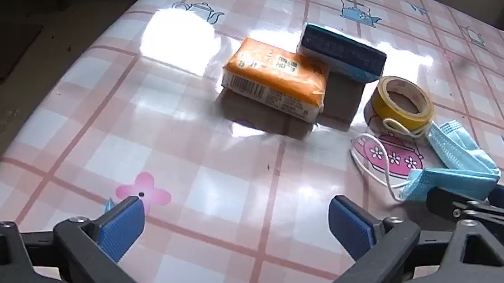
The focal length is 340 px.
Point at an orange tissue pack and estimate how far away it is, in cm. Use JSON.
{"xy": [287, 82], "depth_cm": 23.7}
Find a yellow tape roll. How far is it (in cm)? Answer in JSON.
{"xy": [386, 108], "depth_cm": 26.0}
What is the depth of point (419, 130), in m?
0.256
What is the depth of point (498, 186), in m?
0.201
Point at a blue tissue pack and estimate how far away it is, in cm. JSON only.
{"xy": [343, 53], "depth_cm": 25.3}
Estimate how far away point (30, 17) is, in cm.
98.1
